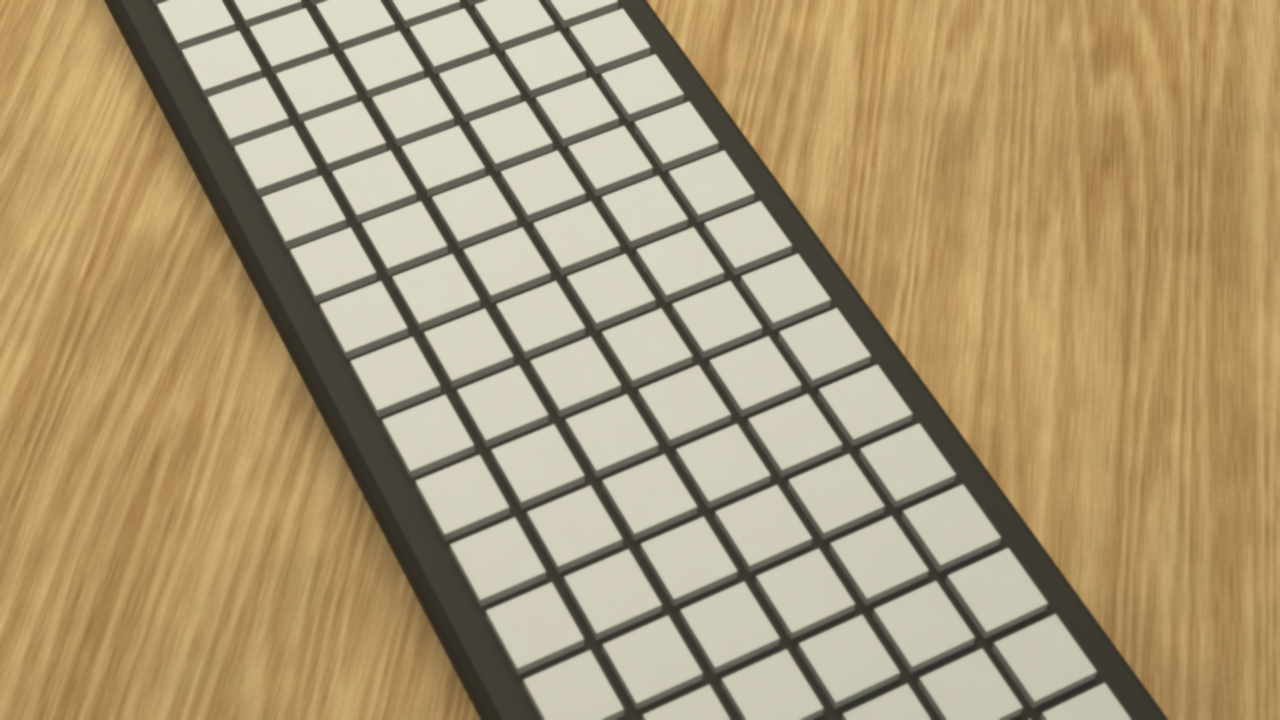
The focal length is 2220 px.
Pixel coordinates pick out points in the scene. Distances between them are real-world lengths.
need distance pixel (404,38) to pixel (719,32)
0.088 metres
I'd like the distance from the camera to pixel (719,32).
0.615 metres
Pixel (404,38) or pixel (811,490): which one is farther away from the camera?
pixel (404,38)
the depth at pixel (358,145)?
0.566 metres
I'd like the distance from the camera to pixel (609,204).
0.555 metres
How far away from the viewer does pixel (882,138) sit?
0.593 metres
